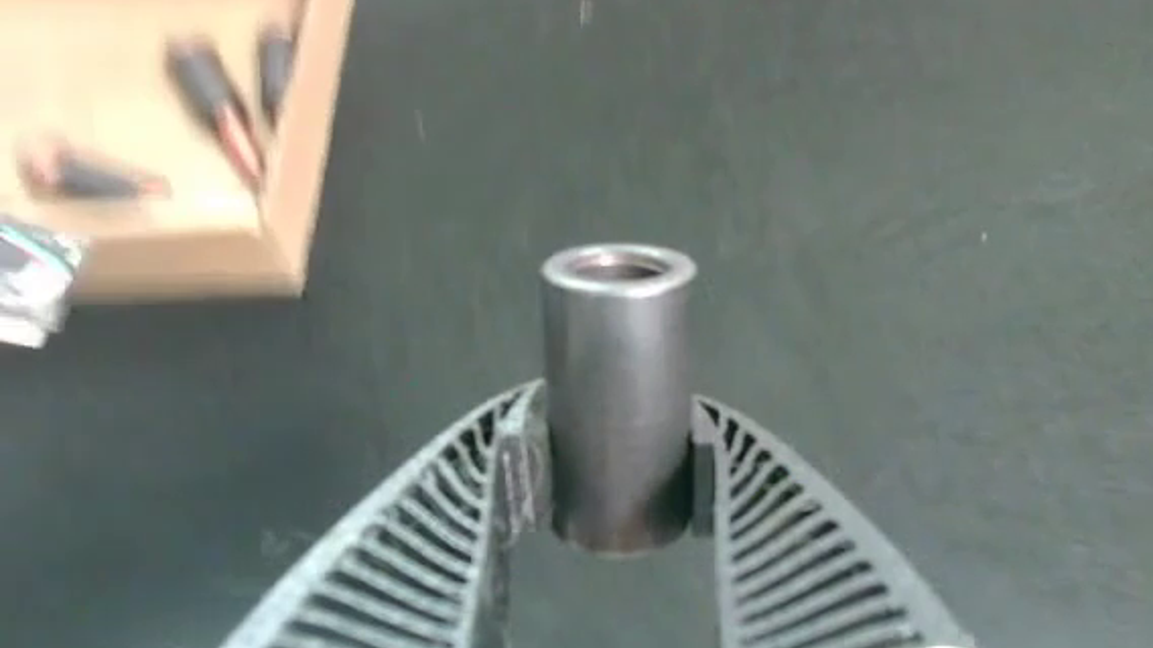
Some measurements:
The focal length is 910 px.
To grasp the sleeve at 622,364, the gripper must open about two centimetres.
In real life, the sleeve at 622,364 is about four centimetres long.
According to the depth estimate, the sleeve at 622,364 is eleven centimetres from the camera.
